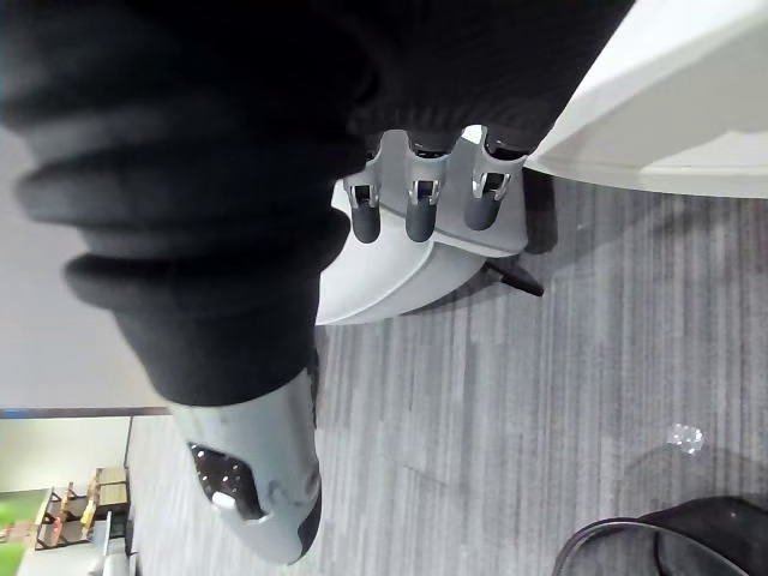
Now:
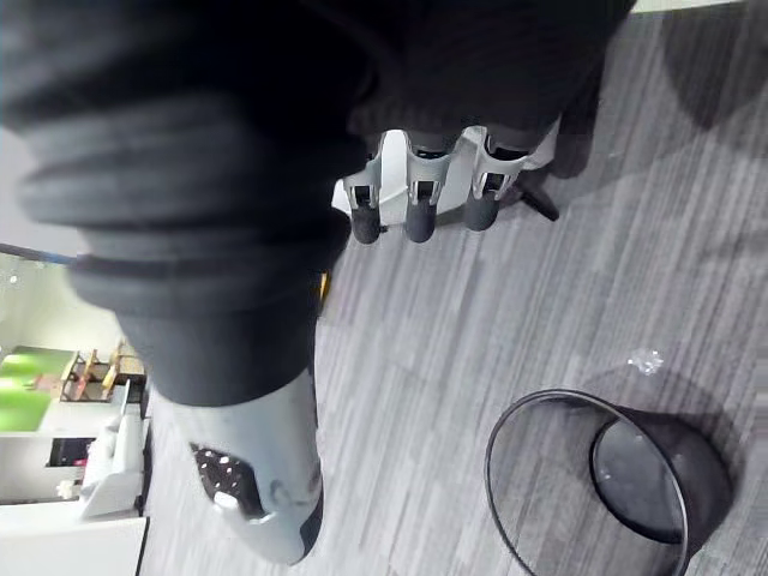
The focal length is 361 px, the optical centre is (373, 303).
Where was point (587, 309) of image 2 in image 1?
[603, 385]
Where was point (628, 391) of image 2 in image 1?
[677, 475]
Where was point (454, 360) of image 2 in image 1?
[471, 457]
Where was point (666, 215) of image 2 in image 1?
[656, 279]
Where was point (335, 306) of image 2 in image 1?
[327, 407]
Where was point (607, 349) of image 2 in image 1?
[639, 429]
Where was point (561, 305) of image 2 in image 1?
[573, 383]
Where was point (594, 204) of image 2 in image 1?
[577, 275]
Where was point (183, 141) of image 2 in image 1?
on the gripper
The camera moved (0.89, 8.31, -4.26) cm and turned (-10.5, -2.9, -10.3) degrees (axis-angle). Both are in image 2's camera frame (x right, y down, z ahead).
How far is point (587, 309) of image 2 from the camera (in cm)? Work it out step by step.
In image 1: (603, 385)
Lens distortion: small
Without the rotation = (603, 385) rotated by (10.5, 2.9, 10.3) degrees = (608, 360)
Shift in y = 360 - 309 = 51 px
Pixels from centre = 360 - 303 = 57 px
Depth = (focal length * move down - pixels from centre * move ahead) / shift = (361 * 8.31 - 57 * (-4.26)) / 51 = (2999.91 - (-242.82)) / 51 = 3242.73 / 51 = 63.6 cm
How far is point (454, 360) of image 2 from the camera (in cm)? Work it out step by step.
In image 1: (471, 457)
Lens distortion: small
Without the rotation = (471, 457) rotated by (10.5, 2.9, 10.3) degrees = (462, 401)
Shift in y = 401 - 360 = 41 px
Pixels from centre = 401 - 303 = 98 px
Depth = (focal length * move down - pixels from centre * move ahead) / shift = (361 * 8.31 - 98 * (-4.26)) / 41 = (2999.91 - (-417.48)) / 41 = 3417.39 / 41 = 83.4 cm
